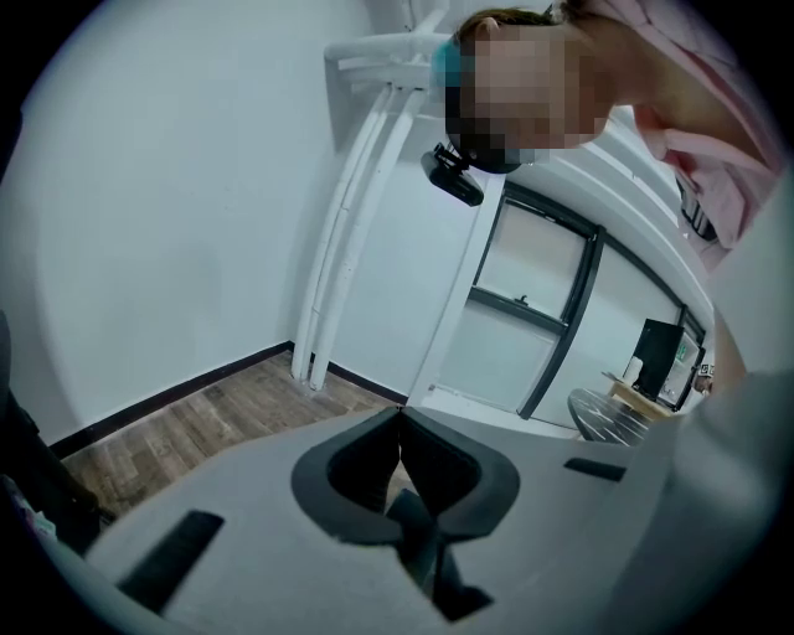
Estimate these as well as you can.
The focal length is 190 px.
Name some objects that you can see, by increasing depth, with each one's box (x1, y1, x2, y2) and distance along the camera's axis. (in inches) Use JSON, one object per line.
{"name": "white pipe", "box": [299, 87, 397, 380], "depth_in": 34.4}
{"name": "white pipe", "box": [310, 91, 427, 391], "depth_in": 35.0}

